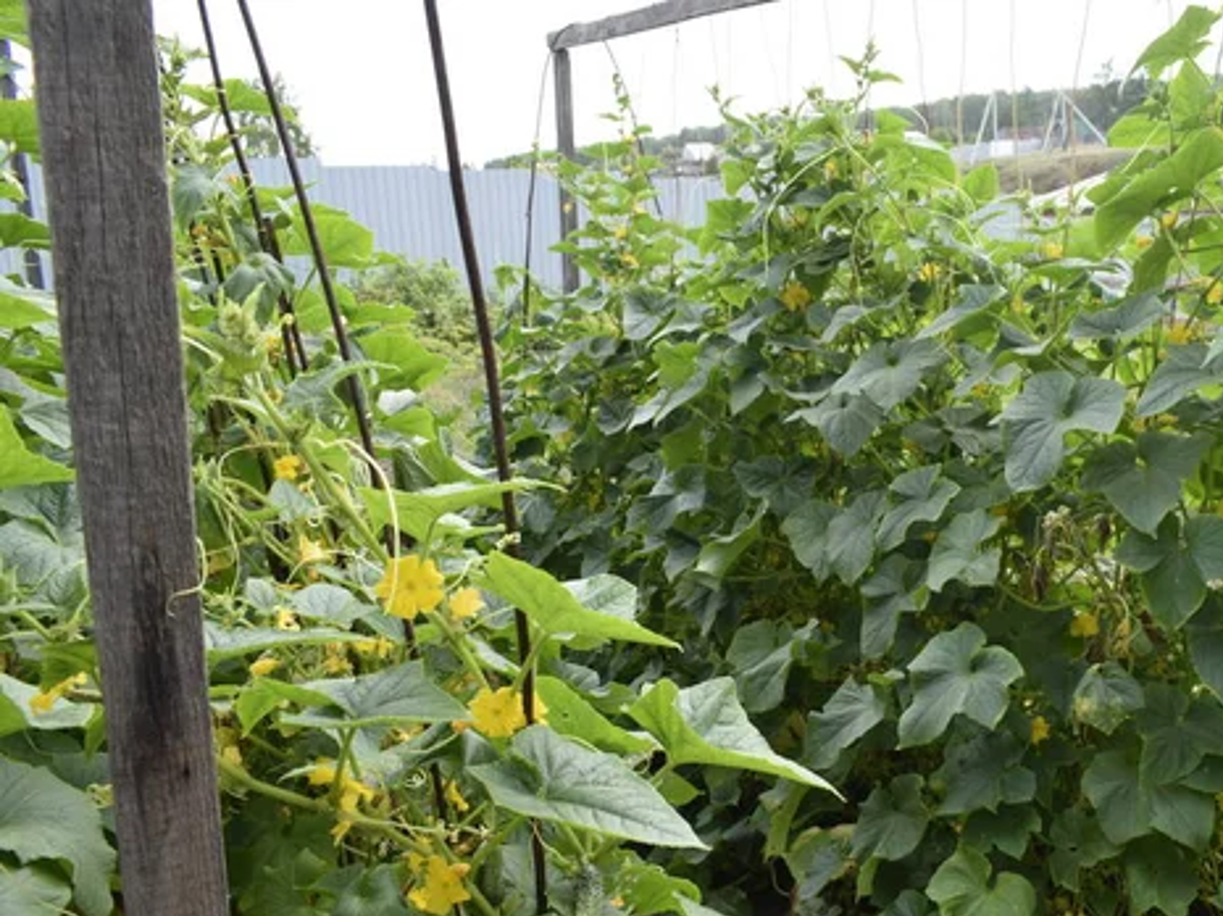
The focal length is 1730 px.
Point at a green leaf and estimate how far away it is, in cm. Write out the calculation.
Position in the image: (579, 790)
Opposite edges: (472, 767), (706, 846)
Size in the image = √((706 - 472)² + (846 - 767)²) = 247 px
Real size ≈ 15.0 cm
Distance from the camera = focal length × real size / size in the image = 1730 × 15.0 / 247 = 105.1 cm
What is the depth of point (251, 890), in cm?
116.3
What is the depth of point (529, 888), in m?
1.157
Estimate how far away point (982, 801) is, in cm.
148.9
